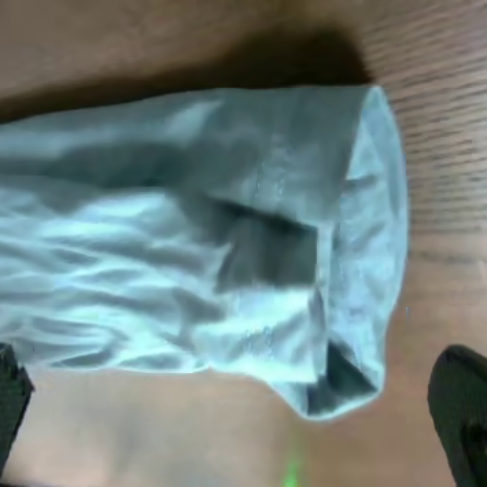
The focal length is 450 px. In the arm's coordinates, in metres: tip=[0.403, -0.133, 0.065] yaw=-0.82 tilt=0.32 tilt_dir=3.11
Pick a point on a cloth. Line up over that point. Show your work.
Cloth: pixel (162, 233)
Where the gripper would land: (259, 286)
Offset right in the picture ~ -0.033 m
Offset up in the picture ~ 0.006 m
Picture right, in the arm's axes = (cos(yaw), sin(yaw)) = (cos(-0.82), sin(-0.82)) = (0.682, -0.731)
Picture up, in the arm's axes = (-sin(yaw), cos(yaw)) = (0.731, 0.682)
Move = offset right * picture right + offset up * picture up = -0.033 * (0.682, -0.731) + 0.006 * (0.731, 0.682) = (-0.018, 0.028) m
New position = tip + move = (0.403, -0.133) + (-0.018, 0.028) = (0.385, -0.105) m
Length of the move = sqrt((-0.018)**2 + 0.028**2) = 0.033 m
Lined up already (within 0.02 m)? 0.033 >= 0.02, so no
